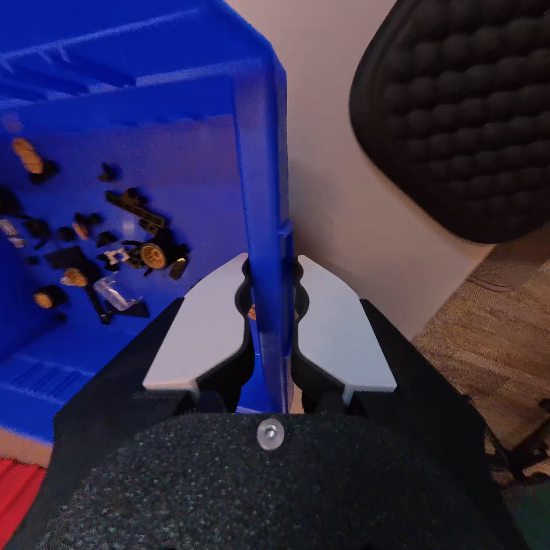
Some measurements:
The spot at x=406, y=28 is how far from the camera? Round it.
About 13 centimetres.
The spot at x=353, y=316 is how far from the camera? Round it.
About 8 centimetres.
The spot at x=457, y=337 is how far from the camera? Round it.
About 115 centimetres.
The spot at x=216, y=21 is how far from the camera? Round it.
About 7 centimetres.
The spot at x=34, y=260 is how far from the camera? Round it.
About 23 centimetres.
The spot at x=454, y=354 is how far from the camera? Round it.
About 120 centimetres.
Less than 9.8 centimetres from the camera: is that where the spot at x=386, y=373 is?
Yes.
